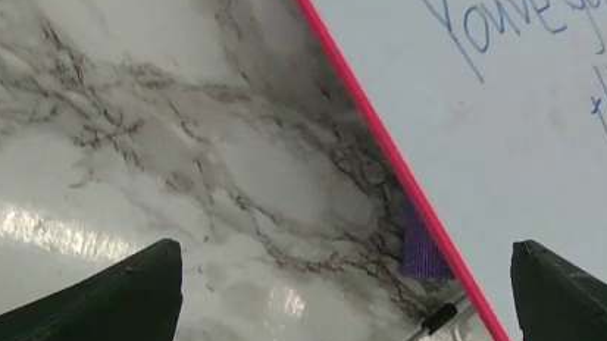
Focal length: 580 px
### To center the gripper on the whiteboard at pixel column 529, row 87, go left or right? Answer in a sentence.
Measured against the claw, the whiteboard lies right.

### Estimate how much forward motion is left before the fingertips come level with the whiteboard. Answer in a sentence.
Looking down the gripper's axis, the fingertips are behind the whiteboard by 20.0 cm.

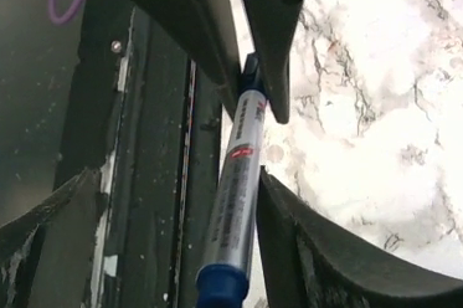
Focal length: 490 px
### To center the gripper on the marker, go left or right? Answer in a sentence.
Measured against the claw, the marker lies right.

